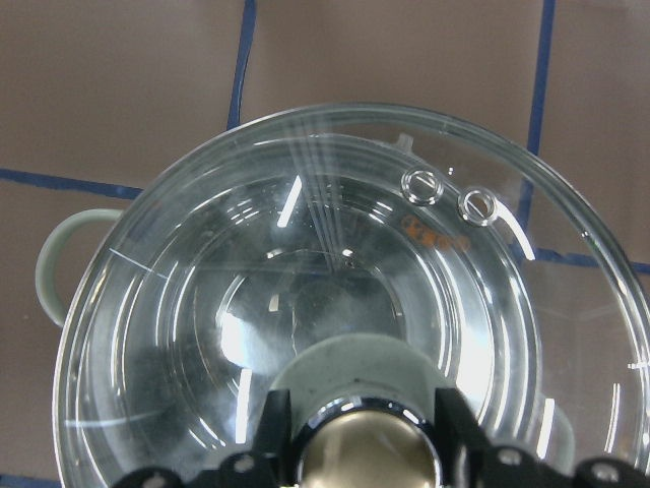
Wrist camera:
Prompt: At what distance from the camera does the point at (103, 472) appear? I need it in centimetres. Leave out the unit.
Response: 19.9

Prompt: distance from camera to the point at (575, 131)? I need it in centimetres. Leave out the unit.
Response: 38.4

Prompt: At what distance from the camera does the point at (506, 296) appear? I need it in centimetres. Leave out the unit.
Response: 25.5

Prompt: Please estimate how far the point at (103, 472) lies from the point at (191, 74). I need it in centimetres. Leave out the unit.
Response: 28.9

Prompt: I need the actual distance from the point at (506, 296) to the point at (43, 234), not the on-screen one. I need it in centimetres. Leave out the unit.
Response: 34.1

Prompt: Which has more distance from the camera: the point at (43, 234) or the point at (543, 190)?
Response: point at (43, 234)

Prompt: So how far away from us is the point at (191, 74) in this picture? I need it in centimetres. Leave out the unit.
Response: 37.3

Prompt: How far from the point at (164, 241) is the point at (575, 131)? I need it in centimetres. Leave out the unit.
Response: 33.4

